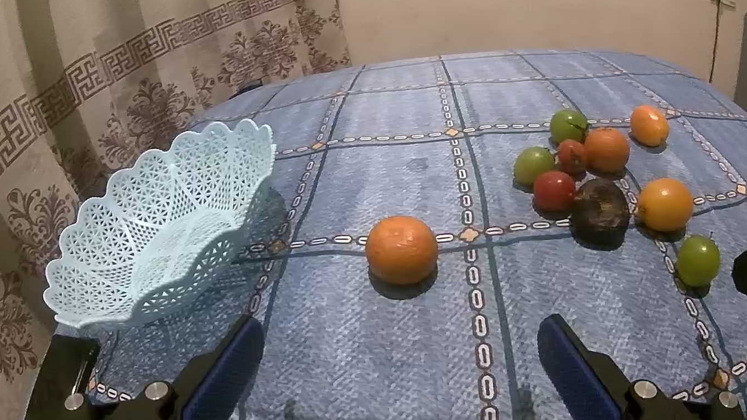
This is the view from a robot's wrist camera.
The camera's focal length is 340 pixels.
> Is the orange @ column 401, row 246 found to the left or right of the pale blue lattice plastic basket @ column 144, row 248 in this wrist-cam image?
right
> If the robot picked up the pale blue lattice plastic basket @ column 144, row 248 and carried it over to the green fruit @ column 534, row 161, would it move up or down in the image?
up
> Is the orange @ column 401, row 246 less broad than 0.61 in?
no
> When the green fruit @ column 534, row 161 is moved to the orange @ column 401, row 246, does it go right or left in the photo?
left
